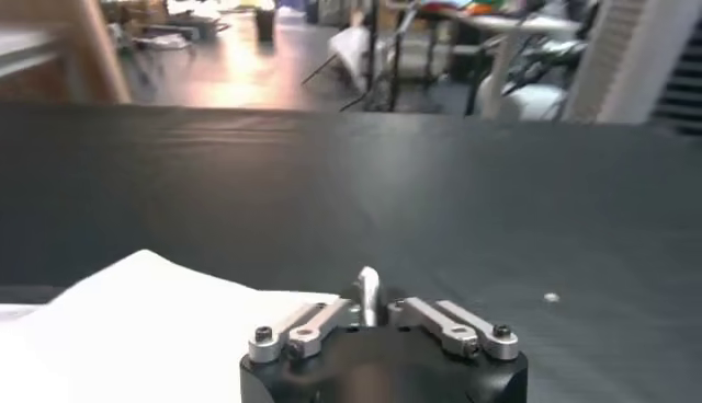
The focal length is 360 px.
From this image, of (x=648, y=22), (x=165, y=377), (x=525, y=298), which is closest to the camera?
(x=165, y=377)

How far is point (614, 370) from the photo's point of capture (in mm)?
195

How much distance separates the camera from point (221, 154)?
0.374 meters

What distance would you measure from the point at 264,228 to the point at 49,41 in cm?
98.1

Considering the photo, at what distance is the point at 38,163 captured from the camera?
34.6 centimetres

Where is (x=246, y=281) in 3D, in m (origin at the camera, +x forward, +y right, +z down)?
(0.236, -0.070, 0.049)

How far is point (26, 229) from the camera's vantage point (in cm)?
27.0

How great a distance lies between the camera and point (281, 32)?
5.067 m

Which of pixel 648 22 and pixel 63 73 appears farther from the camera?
pixel 63 73

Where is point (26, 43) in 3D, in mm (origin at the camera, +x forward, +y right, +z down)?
(808, -736, -369)

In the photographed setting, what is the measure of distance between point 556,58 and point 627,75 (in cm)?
40.5

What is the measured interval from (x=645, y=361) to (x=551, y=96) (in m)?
2.563

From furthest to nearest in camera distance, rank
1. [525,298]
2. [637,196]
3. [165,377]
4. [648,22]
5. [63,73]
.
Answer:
1. [63,73]
2. [648,22]
3. [637,196]
4. [525,298]
5. [165,377]

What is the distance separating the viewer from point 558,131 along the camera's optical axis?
1.512 feet

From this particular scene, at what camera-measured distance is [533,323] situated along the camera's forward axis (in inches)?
8.62

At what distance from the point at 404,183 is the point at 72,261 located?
10.52 inches

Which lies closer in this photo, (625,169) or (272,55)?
(625,169)

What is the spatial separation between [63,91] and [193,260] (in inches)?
42.32

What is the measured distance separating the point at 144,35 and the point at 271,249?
480.2 centimetres

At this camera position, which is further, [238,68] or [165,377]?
[238,68]

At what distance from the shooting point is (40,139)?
1.263ft

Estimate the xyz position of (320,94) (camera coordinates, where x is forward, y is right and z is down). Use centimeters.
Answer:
(301.3, -27.2, -93.8)

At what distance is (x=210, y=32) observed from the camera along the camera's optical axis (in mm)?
4676
